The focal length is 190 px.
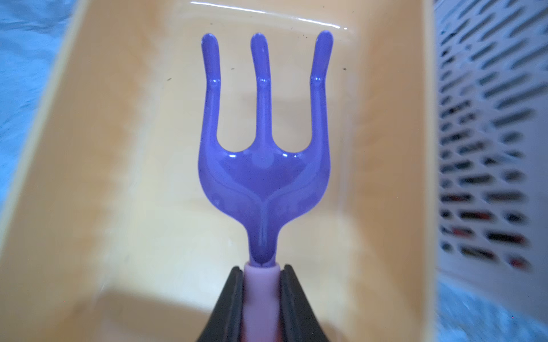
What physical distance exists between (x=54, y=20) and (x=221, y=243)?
0.29 m

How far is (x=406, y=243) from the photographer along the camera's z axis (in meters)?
0.12

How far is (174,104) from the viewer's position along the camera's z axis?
0.19 metres

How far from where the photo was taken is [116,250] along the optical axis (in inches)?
6.65

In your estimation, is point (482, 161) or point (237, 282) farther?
point (482, 161)

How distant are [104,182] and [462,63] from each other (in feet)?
1.06

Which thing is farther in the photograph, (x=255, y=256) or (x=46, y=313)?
(x=46, y=313)

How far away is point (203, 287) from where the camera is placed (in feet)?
0.56

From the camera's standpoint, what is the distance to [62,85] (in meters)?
0.12

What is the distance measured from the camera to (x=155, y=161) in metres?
0.18

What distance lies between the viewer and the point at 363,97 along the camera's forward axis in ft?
0.63

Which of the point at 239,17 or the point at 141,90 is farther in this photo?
the point at 239,17

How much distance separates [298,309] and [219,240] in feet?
0.40

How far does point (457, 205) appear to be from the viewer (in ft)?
0.50

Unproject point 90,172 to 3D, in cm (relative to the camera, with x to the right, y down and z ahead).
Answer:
(-13.5, 0.3, 14.9)

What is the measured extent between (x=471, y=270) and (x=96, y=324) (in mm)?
283

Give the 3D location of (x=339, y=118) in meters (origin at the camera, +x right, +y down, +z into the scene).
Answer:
(0.079, -0.048, 0.196)

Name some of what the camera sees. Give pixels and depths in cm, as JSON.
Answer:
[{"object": "white perforated file organizer", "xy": [489, 118], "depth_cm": 14.1}, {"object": "pale pink handle", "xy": [262, 302], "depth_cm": 7.6}, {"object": "shallow yellow-orange plastic storage box", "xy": [118, 207], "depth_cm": 17.0}]
